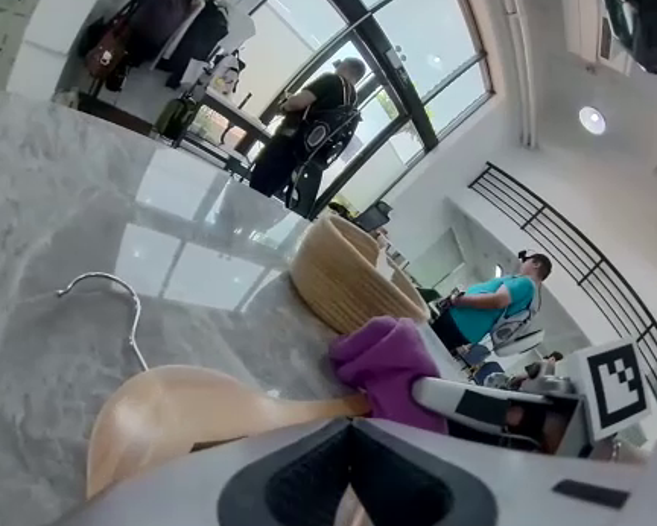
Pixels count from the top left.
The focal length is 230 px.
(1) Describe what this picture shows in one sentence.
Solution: A tilted wrist-camera view shows a wooden hanger with a metal hook, a purple cloth and a woven basket on a shiny grey marbled surface, with two people wearing backpacks in the background.
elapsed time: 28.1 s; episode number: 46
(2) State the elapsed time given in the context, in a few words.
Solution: 28.1 s
(3) how far is it the surface at [417, 415] to the surface at [149, 303]
No need to be exact.
Solution: 0.2 m
(4) Say which is nearer to the lens: the cloth at [387, 365] or the metal hook at [137, 304].
Solution: the metal hook
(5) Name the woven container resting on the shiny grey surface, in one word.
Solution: Basket
(6) Estimate the distance that separates the cloth at [387, 365] and the metal hook at [137, 304]. No need to be exact.
Solution: 0.2 m
(7) Answer this for the image: the surface at [384, 148] closer to the camera than the surface at [423, 199]? Yes or no?
Solution: yes
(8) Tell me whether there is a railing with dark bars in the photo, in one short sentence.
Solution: Yes, there is a railing with dark bars.
